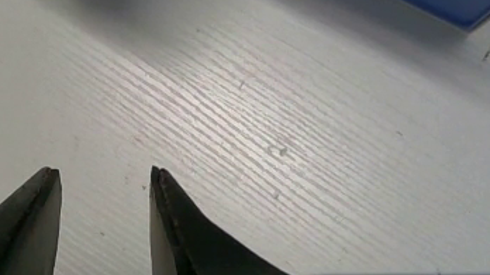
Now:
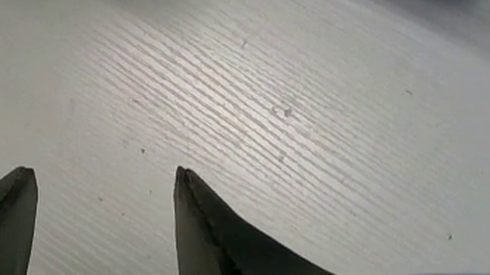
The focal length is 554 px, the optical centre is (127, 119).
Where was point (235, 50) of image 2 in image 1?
[233, 90]
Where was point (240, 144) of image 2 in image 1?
[237, 182]
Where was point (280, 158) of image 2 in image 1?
[276, 196]
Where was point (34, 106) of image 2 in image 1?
[40, 143]
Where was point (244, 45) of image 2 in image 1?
[241, 86]
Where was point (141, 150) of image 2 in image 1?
[142, 186]
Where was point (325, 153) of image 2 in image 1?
[319, 191]
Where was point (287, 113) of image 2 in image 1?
[283, 152]
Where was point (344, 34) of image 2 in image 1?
[337, 77]
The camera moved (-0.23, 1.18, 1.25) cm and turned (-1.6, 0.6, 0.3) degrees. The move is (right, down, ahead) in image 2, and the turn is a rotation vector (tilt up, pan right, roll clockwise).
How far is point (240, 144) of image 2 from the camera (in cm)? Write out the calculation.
Match in image 1: (237, 182)
Lens distortion: small
Without the rotation = (237, 182) rotated by (1.6, -0.6, -0.3) degrees = (231, 166)
Disparity in y = 166 - 144 = 22 px
Pixels from centre = 166 - 119 = 47 px
Depth = (focal length · move down - pixels from centre · move ahead) / disparity = (554 · 1.18 - 47 · 1.25) / 22 = (653.72 - 58.75) / 22 = 594.97 / 22 = 27.0 cm
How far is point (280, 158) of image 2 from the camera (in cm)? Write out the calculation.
Match in image 1: (276, 196)
Lens distortion: small
Without the rotation = (276, 196) rotated by (1.6, -0.6, -0.3) degrees = (270, 179)
Disparity in y = 179 - 158 = 21 px
Pixels from centre = 179 - 119 = 60 px
Depth = (focal length · move down - pixels from centre · move ahead) / disparity = (554 · 1.18 - 60 · 1.25) / 21 = (653.72 - 75) / 21 = 578.72 / 21 = 27.6 cm
